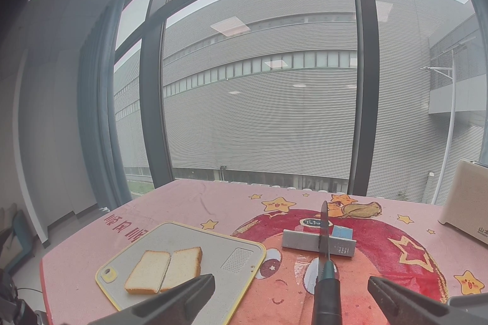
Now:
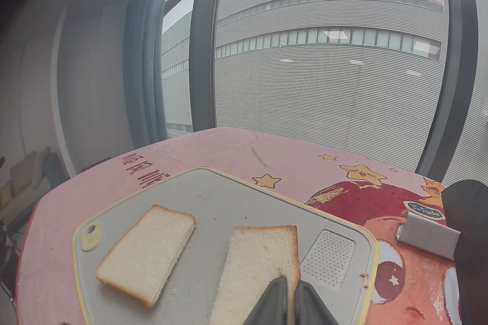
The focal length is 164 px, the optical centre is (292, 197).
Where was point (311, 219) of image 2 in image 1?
[231, 244]
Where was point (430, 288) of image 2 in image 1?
[296, 270]
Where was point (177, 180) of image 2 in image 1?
[154, 233]
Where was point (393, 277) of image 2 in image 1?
[272, 266]
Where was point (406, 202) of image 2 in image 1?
[302, 220]
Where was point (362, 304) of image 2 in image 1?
[249, 279]
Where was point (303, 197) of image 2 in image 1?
[230, 231]
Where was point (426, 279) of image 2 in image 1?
[295, 265]
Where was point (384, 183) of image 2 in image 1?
[291, 208]
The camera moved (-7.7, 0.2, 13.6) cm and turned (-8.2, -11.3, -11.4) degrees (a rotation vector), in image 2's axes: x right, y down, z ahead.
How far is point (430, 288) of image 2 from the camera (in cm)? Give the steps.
In image 1: (296, 270)
Lens distortion: too large to triangulate
Estimated depth ≈ 9.6 cm
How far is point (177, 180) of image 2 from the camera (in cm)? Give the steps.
In image 1: (154, 233)
Lens distortion: too large to triangulate
Estimated depth ≈ 19.4 cm
